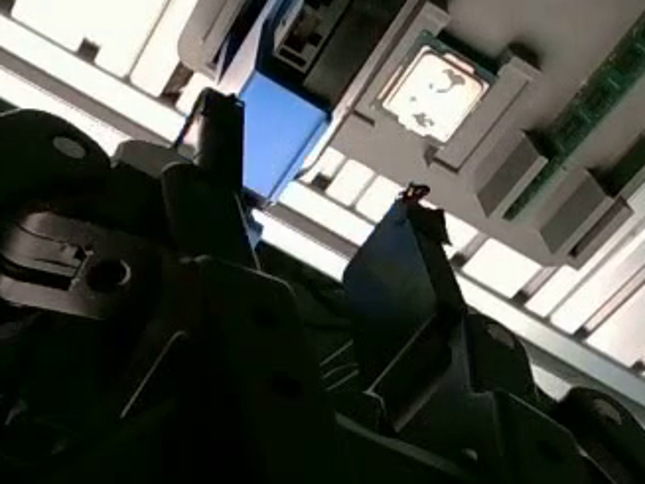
Measured in 3D, the distance from the surface at (143,425) to the surface at (202,253) is 3.0 centimeters.
Measured in 3D, the distance from the surface at (430,20) to the surface at (496,257) is 12.8 centimeters.
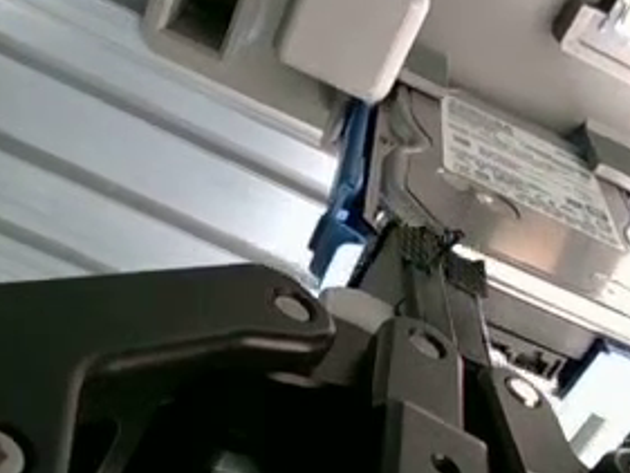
Measured in 3D, the distance from the surface at (402,310) to the surface at (1,162) is 28.9 centimeters.
Measured in 3D, the distance from the surface at (395,469) to the surface at (521,337) is 14.4 centimeters.
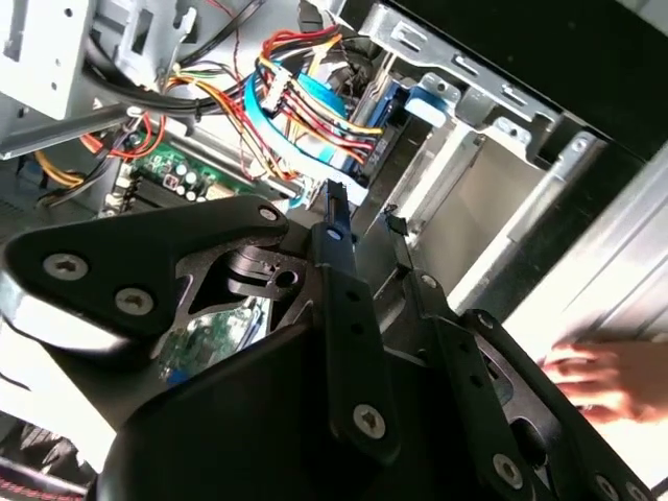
Measured in 3D, the distance from the surface at (610,139) to the surface at (87,239) is 17.5 centimeters.
Measured in 3D, the distance from the surface at (581,473) to the surface at (581,49) is 13.5 centimeters.
